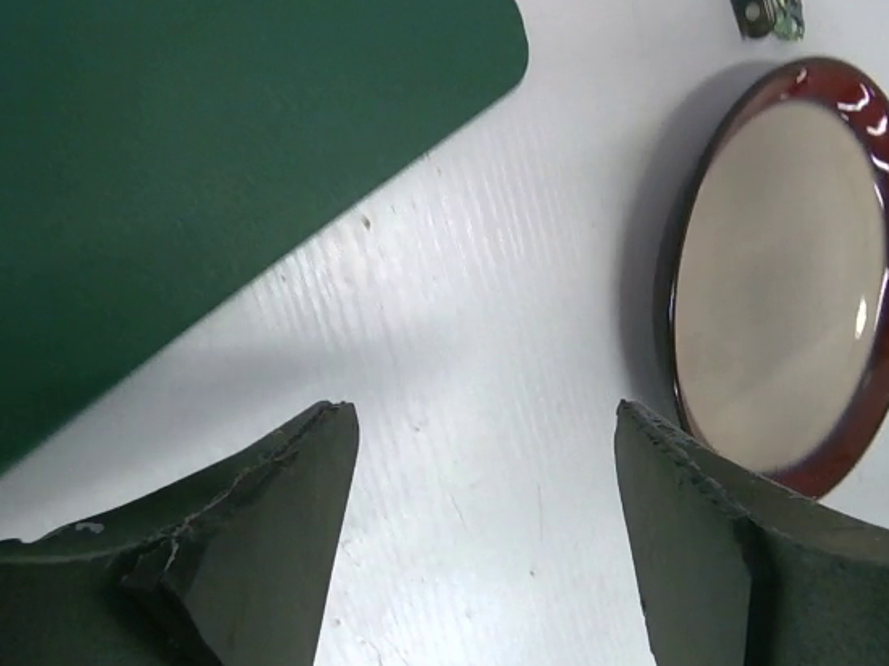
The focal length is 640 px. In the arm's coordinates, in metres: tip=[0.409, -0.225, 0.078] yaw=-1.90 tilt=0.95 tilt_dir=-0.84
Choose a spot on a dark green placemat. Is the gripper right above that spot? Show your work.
Dark green placemat: pixel (180, 105)
Spot straight below the gripper: (382, 384)
Offset right in the picture ≈ -0.057 m
Offset up in the picture ≈ 0.073 m
Picture right, in the arm's axes = (cos(yaw), sin(yaw)) = (cos(-1.90), sin(-1.90)) = (-0.323, -0.946)
Picture up, in the arm's axes = (-sin(yaw), cos(yaw)) = (0.946, -0.323)
Move = offset right * picture right + offset up * picture up = -0.057 * (-0.323, -0.946) + 0.073 * (0.946, -0.323) = (0.087, 0.030) m
Goal = tip + move = (0.409, -0.225) + (0.087, 0.030) = (0.496, -0.195) m
Distance to move = sqrt(0.087^2 + 0.030^2) = 0.092 m
Lined up (within 0.02 m)? 0.092 >= 0.02, so no
